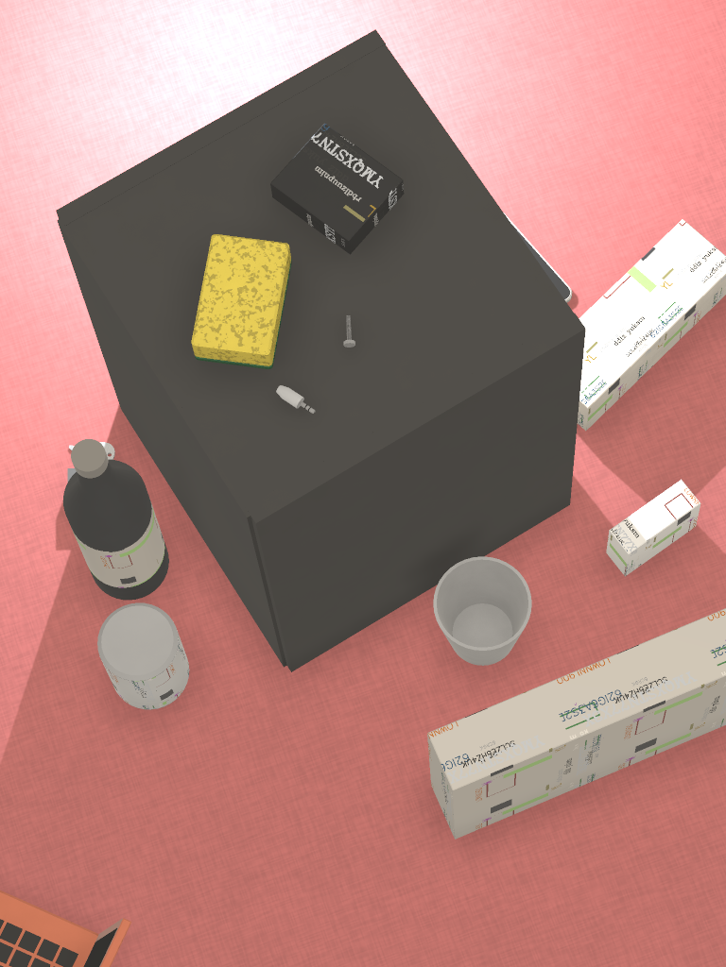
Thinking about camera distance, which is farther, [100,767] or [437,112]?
[437,112]

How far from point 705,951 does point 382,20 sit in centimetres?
100.2

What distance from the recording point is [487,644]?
266.6 centimetres

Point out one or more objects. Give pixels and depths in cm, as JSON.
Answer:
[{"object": "can", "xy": [144, 655], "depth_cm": 256.5}, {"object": "cup", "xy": [482, 608], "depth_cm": 267.8}]

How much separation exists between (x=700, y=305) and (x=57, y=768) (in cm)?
75.9

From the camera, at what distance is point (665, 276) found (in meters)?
2.720

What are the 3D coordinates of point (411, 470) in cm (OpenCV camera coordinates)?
(4.1, -1.1, 235.8)

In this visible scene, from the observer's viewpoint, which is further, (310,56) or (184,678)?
(310,56)

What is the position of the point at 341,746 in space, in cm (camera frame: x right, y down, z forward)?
(-2.0, 24.6, 264.3)

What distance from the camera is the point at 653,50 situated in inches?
113.05

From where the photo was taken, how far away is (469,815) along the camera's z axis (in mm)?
2540

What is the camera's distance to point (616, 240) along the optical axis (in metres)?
2.803

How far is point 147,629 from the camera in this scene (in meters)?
2.573

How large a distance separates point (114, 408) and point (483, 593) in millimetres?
412

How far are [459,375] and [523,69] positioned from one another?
0.676 m

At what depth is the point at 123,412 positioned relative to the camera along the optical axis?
275.9 cm

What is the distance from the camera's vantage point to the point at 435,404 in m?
2.280

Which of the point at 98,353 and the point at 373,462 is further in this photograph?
the point at 98,353
